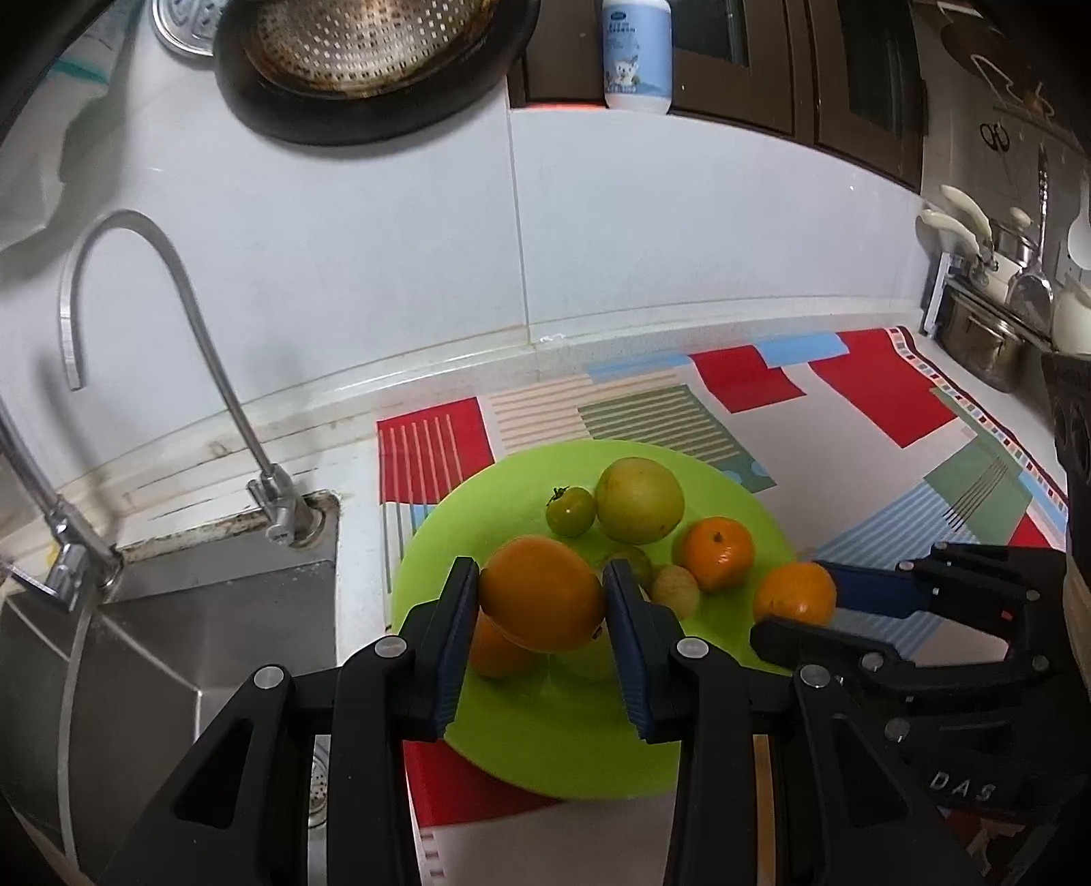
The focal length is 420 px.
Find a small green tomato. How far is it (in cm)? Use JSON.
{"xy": [569, 510], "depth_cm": 23.5}
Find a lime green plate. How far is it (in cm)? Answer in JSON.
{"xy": [491, 504], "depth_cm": 25.8}
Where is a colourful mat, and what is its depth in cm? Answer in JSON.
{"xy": [886, 423], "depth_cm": 31.4}
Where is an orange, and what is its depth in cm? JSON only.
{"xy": [541, 593], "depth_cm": 10.7}
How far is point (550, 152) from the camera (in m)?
0.25
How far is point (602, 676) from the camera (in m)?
0.17
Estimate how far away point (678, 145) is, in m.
0.27
